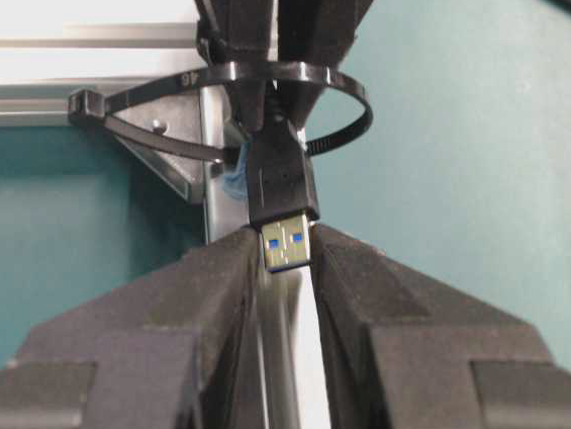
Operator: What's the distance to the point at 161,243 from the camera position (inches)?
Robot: 8
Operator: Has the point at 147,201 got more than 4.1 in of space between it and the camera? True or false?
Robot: True.
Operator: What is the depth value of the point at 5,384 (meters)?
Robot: 0.09
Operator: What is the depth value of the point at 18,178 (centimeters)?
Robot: 20
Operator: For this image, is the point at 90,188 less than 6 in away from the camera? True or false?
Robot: False.
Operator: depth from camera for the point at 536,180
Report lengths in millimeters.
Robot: 233
